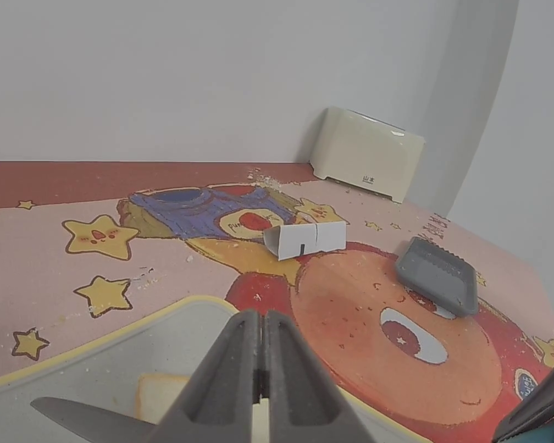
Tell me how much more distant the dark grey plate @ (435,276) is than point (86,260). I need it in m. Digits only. 0.167
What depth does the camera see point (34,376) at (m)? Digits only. 0.102
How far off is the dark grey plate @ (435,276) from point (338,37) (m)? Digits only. 0.505
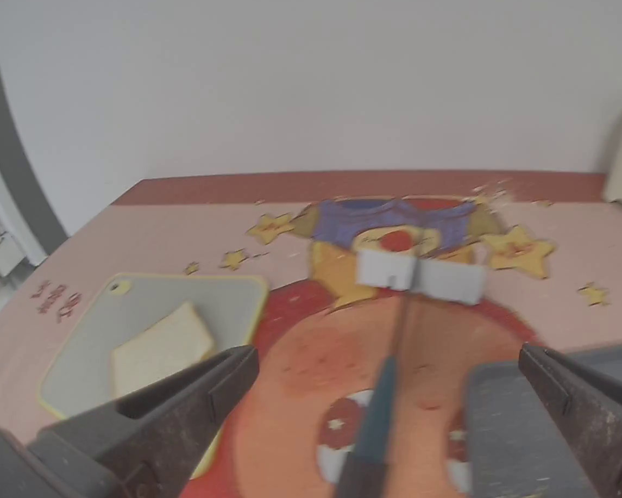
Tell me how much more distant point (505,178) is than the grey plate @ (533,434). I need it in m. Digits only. 0.218
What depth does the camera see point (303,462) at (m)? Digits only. 0.169
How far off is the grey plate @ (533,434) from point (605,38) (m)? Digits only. 0.470
